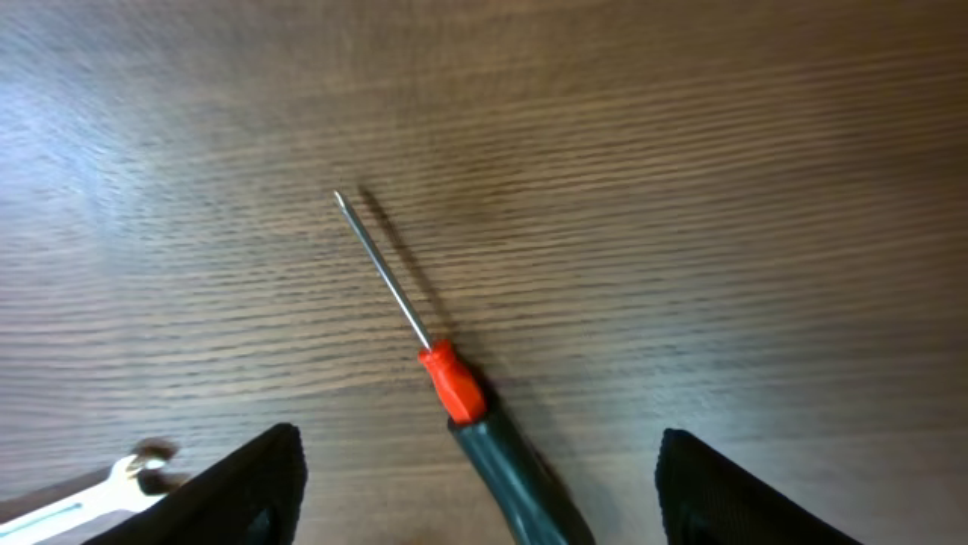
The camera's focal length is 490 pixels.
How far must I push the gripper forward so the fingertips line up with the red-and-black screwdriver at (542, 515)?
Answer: 0.036 metres
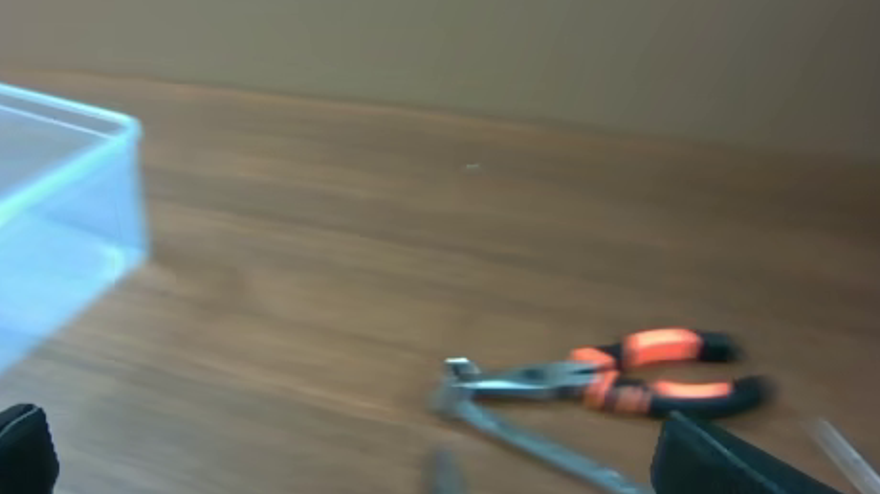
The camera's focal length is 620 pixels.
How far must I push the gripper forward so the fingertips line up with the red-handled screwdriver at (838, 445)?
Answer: 0.151 metres
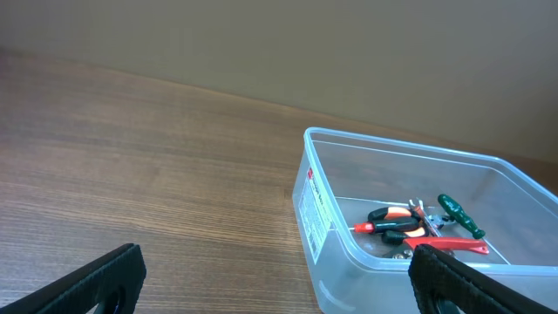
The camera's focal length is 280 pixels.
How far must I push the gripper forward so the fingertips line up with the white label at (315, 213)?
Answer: 0.154 metres
